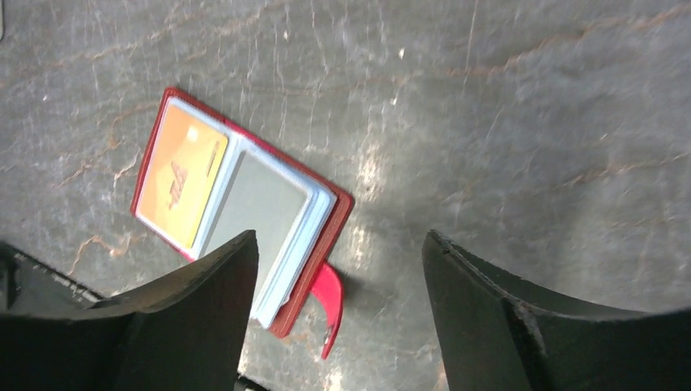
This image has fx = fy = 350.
Question: How far is the tan-orange card located at [181, 184] away from the surface at [605, 282], in inches? Leave out the unit.
Answer: 9.6

Question: From where this photo was taken, how far away is the tan-orange card located at [181, 184], in inches? Leave out the unit.
Answer: 9.4

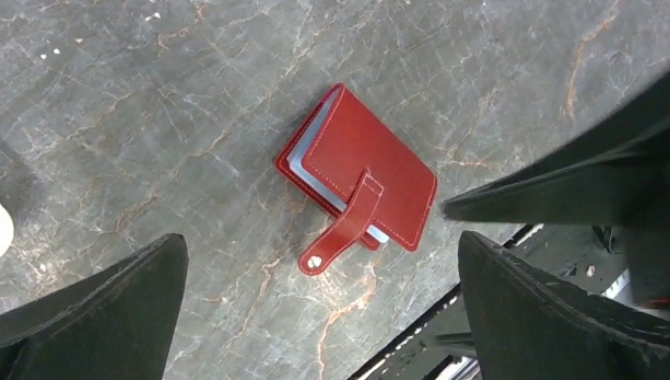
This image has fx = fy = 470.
Question: How far is the surface at [21, 347] away from the card holder located at [378, 168], in inches? Leave out the unit.
Answer: 10.8

Question: From where this photo was taken, how far away is the card holder located at [378, 168], in inches? Leave out the unit.
Answer: 12.9

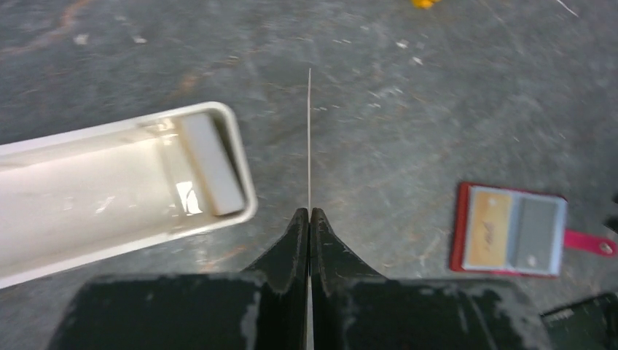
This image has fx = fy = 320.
Question: How far is the surface at [567, 262] away from the thin card located at [309, 162], in inches? Leave out the unit.
Answer: 14.4

Question: From where this photo was taken, how far away is the thin card located at [309, 162], in inches? Leave out the unit.
Answer: 12.9

